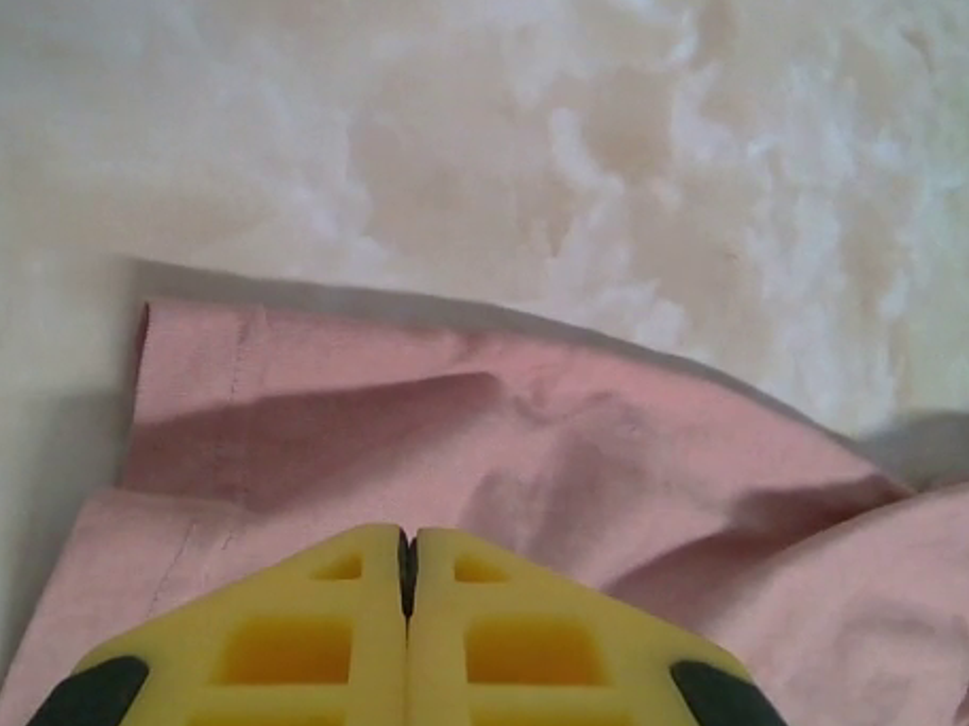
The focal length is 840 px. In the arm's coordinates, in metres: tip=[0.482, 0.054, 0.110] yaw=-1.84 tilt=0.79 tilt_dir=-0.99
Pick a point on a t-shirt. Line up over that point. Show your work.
T-shirt: at (587, 455)
Spot straight below the gripper: (186, 485)
Gap right in the image: about 0.115 m
Gap up in the image: about -0.002 m
Image right, in the arm's axes = (cos(yaw), sin(yaw)) = (cos(-1.84), sin(-1.84)) = (-0.266, -0.964)
Image up, in the arm's axes = (-sin(yaw), cos(yaw)) = (0.964, -0.266)
Move = gap right * image right + gap up * image up = 0.115 * (-0.266, -0.964) + (-0.002) * (0.964, -0.266) = (-0.033, -0.110) m
New position = tip + move = (0.482, 0.054) + (-0.033, -0.110) = (0.449, -0.056) m
Distance to move = sqrt((-0.033)^2 + (-0.110)^2) = 0.115 m
Lined up before the move (within 0.02 m)? 0.115 >= 0.02, so no
